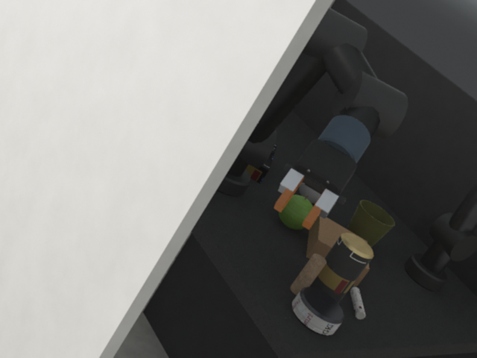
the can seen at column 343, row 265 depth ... 1.23 m
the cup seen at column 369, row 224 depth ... 1.53 m
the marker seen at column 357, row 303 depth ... 1.31 m
